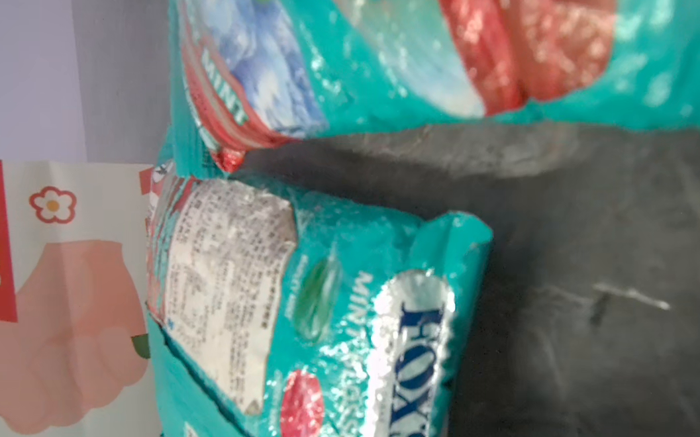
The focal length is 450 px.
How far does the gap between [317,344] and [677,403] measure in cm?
6.0

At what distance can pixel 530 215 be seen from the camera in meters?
0.072

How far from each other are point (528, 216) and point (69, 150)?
77.5 cm

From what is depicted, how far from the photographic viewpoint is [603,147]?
2.40 inches

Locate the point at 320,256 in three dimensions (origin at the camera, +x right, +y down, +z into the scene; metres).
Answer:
(-0.005, 0.007, 0.089)

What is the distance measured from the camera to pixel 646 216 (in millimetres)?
56

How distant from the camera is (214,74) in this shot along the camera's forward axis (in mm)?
100

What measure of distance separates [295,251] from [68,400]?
17.8 cm

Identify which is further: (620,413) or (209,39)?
(209,39)

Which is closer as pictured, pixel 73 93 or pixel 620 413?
pixel 620 413

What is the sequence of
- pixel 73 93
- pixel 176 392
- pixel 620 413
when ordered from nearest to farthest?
pixel 620 413 < pixel 176 392 < pixel 73 93

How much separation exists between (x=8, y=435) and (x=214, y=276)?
0.152m

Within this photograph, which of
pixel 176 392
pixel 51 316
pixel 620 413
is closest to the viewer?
pixel 620 413

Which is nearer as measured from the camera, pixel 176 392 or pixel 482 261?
pixel 482 261

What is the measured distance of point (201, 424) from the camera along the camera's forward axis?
0.127 metres

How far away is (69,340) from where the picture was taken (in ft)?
0.722

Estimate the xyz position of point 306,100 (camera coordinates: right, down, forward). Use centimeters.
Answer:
(-0.6, -1.8, 7.8)

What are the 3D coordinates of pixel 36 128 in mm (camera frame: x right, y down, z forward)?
(-416, -111, 705)

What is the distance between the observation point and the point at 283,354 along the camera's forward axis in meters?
0.092

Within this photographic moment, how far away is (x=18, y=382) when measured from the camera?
8.25 inches

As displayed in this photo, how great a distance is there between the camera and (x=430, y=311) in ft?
0.238

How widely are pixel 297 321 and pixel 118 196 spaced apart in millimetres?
181
